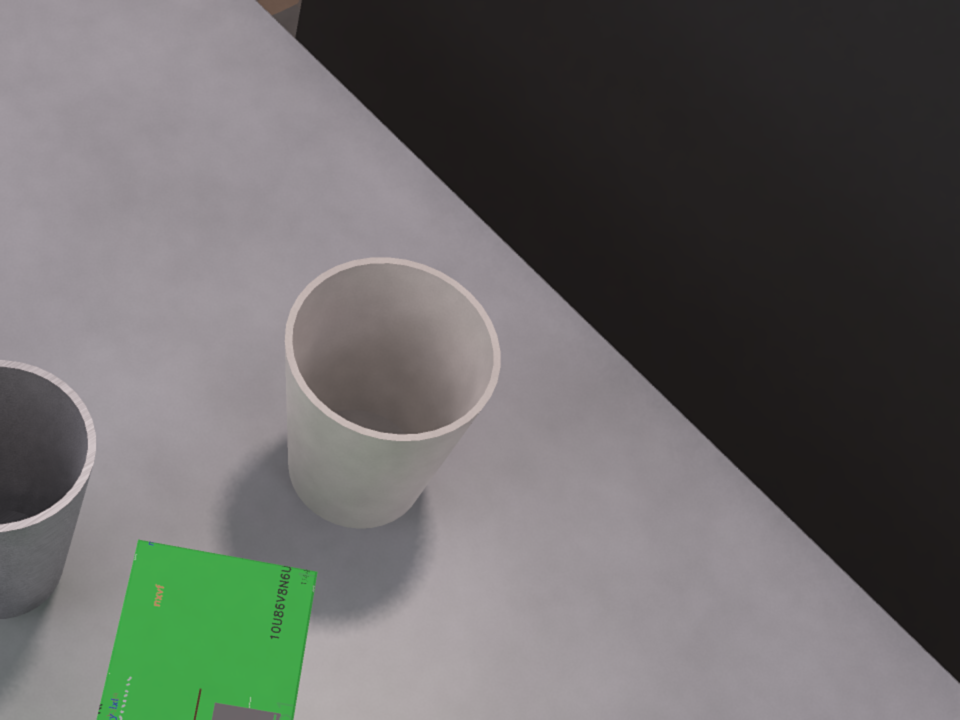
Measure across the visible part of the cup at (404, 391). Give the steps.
True size ~ 8.4 cm
Opposite edges: (286, 395), (493, 389)
Size in the image = sqrt((493 - 286)**2 + (395 - 389)**2) = 207 px
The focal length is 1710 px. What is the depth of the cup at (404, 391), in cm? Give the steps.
Depth = focal length * true size / size in the image = 1710 * 8.4 / 207 = 69.4 cm
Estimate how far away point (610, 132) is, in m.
0.985
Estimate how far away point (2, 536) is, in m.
0.619
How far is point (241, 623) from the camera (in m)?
0.542
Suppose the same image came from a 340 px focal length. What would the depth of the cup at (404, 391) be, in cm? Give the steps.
Depth = focal length * true size / size in the image = 340 * 8.4 / 207 = 13.8 cm
